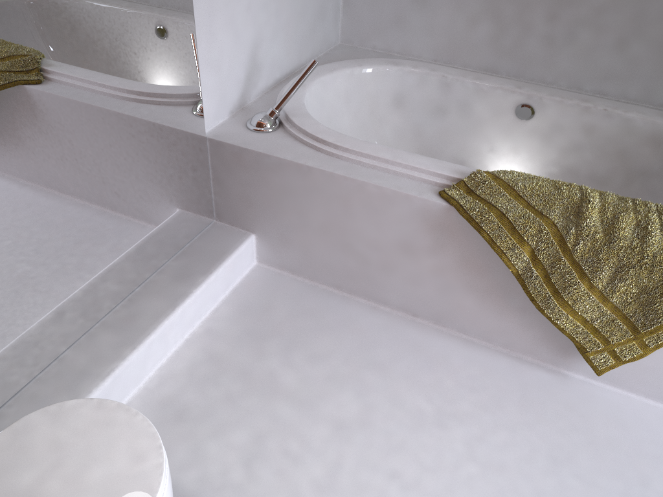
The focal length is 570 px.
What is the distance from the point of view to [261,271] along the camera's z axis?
2.01m

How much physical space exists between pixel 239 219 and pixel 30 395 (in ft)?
2.74

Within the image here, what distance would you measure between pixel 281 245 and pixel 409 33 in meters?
1.14

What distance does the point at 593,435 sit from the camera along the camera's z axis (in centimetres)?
154

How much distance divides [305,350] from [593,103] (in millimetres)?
1381

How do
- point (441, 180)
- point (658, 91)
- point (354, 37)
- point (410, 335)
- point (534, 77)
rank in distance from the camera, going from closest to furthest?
1. point (441, 180)
2. point (410, 335)
3. point (658, 91)
4. point (534, 77)
5. point (354, 37)

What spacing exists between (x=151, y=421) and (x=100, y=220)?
544 mm

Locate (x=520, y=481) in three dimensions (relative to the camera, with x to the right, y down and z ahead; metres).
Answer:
(0.47, 0.58, 1.43)

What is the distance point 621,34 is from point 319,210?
131cm

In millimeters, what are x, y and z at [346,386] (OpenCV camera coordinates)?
(43, 393, 1632)

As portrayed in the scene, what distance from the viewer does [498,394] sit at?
1634 millimetres

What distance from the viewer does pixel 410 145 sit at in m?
2.45

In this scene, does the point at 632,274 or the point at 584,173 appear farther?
the point at 584,173

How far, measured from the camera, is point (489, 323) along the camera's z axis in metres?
1.74

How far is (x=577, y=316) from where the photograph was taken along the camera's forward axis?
5.02ft

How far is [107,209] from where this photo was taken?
150cm

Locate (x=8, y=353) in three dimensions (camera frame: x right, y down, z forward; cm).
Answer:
(-75, 25, 134)

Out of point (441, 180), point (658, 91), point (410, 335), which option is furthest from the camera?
point (658, 91)

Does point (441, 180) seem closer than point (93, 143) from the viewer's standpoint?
No

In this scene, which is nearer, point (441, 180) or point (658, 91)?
point (441, 180)

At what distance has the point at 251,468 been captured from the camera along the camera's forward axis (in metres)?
1.42

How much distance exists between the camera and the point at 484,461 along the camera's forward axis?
146 cm

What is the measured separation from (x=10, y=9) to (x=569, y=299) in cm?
143
